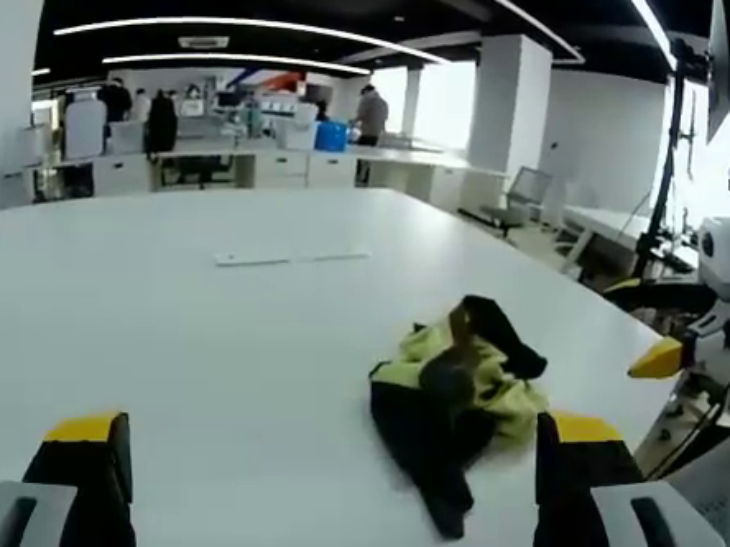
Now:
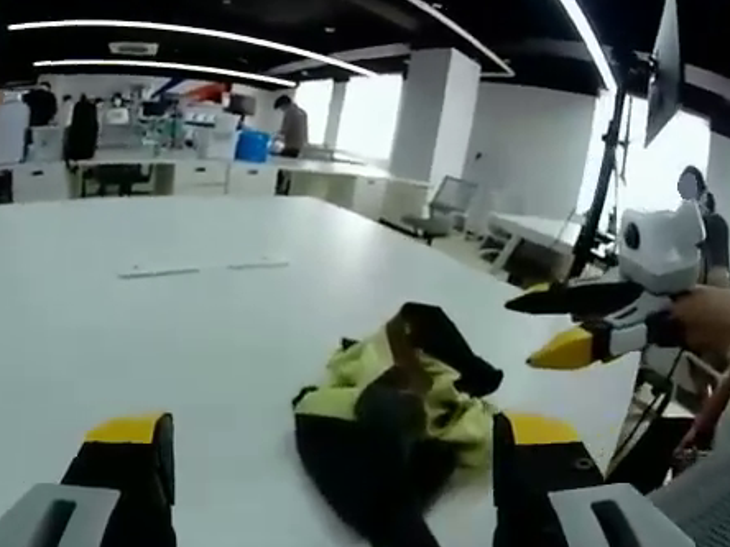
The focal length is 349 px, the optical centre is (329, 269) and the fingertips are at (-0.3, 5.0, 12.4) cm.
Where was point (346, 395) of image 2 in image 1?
[412, 368]
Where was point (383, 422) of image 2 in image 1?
[438, 393]
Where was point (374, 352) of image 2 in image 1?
[438, 335]
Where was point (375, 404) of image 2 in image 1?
[435, 378]
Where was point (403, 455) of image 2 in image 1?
[451, 420]
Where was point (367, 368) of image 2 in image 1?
[430, 348]
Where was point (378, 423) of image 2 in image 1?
[434, 392]
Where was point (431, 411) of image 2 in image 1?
[479, 386]
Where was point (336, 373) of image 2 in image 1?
[406, 351]
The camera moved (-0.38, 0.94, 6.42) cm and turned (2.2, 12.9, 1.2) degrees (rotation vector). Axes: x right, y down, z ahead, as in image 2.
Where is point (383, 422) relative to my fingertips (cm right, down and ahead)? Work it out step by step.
Same point in image 1: (438, 393)
Lens distortion: too large to triangulate
Depth ≈ 21.1 cm
Right of the camera ≈ 3.6 cm
Down from the camera ≈ 10.1 cm
From the fingertips = (right, down, depth) - fingertips = (3.6, 10.1, 21.1) - (-0.3, 5.0, 12.4) = (3.9, 5.1, 8.7) cm
Between the fingers? no
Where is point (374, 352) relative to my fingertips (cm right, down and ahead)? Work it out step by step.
Same point in image 1: (438, 335)
Lens distortion: too large to triangulate
Depth ≈ 29.7 cm
Right of the camera ≈ 3.9 cm
Down from the camera ≈ 7.3 cm
From the fingertips = (right, down, depth) - fingertips = (3.9, 7.3, 29.7) - (-0.3, 5.0, 12.4) = (4.2, 2.3, 17.3) cm
Between the fingers? no
